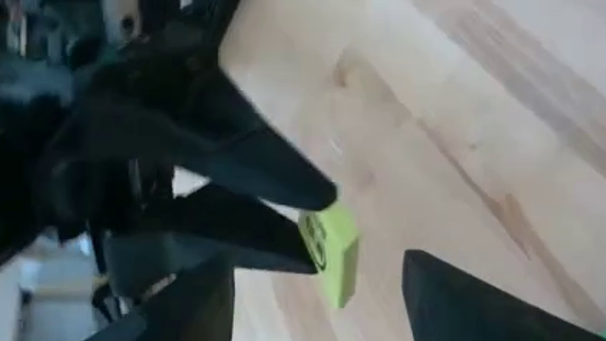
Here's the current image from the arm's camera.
As seen in the photo, which lies farther from the camera: the surface at (285, 188) or the surface at (235, 113)? Answer in a sentence.
Answer: The surface at (235, 113) lies farther out.
What depth does the camera see the surface at (12, 101) at? Answer in a sentence.
Answer: I'd say 0.16 m.
What's the distance between the surface at (12, 101) and the surface at (37, 141)? Tell me briefly.
Answer: Estimated: 0.02 m.
whats closer to the camera the surface at (37, 141) or the surface at (16, 308)
Answer in a sentence.
Answer: The nearer one is the surface at (37, 141).
Report the depth value at the surface at (178, 214). Tell me briefly.
Answer: Close to 0.17 m.
